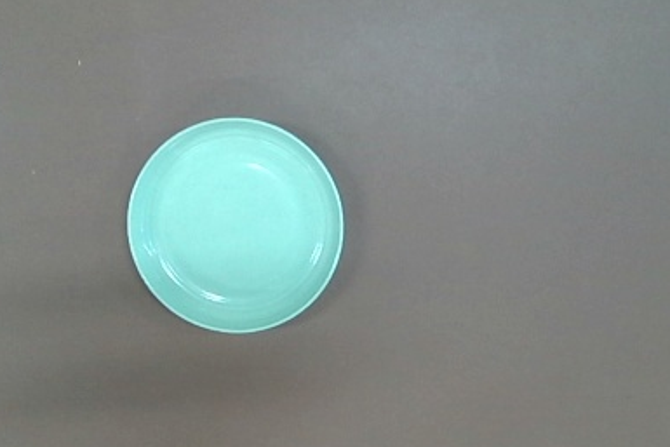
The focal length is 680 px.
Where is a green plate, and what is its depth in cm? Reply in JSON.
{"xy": [234, 211], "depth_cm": 63.5}
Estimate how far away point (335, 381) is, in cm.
66.7
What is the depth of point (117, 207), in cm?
63.9
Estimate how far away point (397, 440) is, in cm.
67.7
